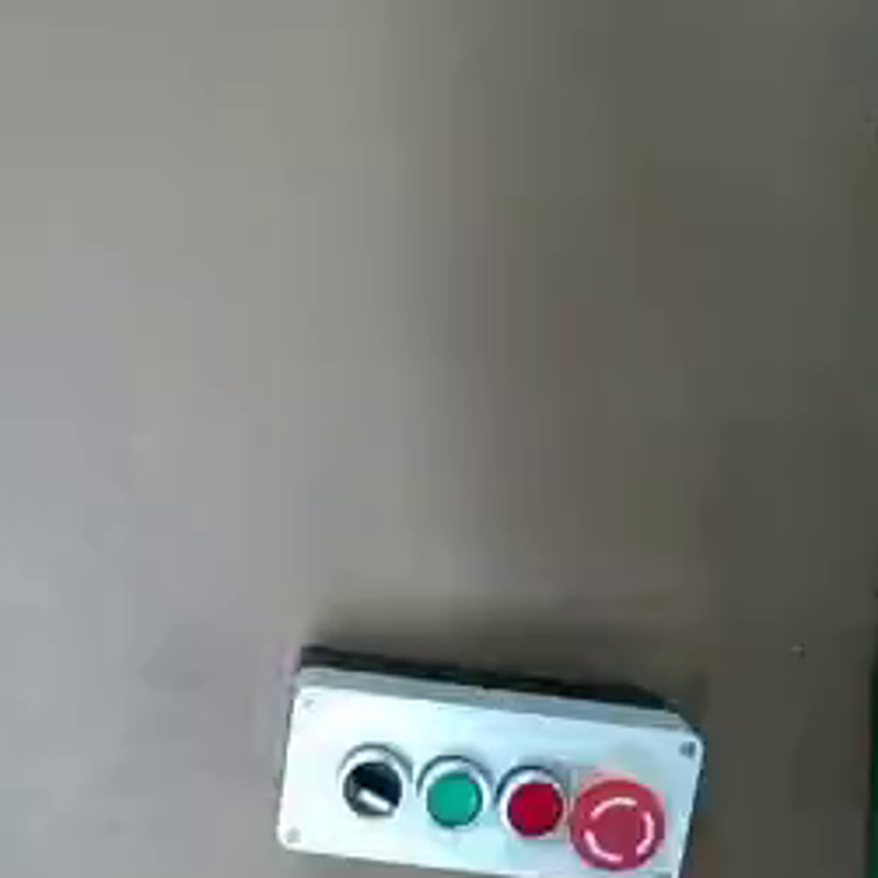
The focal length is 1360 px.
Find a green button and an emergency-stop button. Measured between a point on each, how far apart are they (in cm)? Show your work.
Green button: at (456, 795), depth ≈ 55.2 cm
Emergency-stop button: at (620, 813), depth ≈ 54.6 cm
Difference across the image ≈ 6.6 cm
Depth difference = 55.2 − 54.6 = 0.6 cm
Total distance = √(difference across the image² + depth difference²) = √(6.6² + 0.6²) = 6.6 cm
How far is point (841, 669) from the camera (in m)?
0.626
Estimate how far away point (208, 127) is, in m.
0.577
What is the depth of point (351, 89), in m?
0.576
